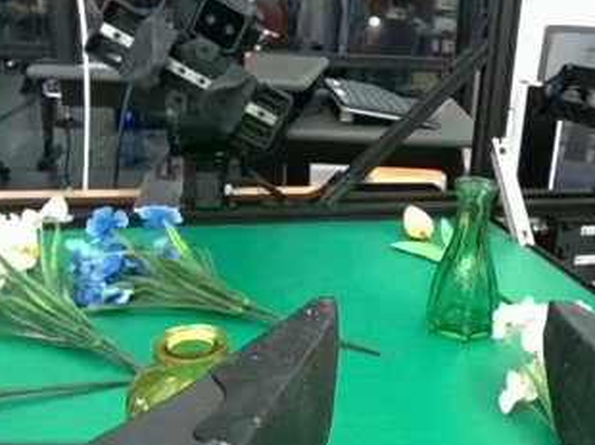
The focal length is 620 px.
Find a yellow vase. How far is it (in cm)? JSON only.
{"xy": [190, 350], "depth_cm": 27.1}
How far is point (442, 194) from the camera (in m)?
0.867
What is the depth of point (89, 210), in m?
0.707
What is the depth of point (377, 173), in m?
0.924
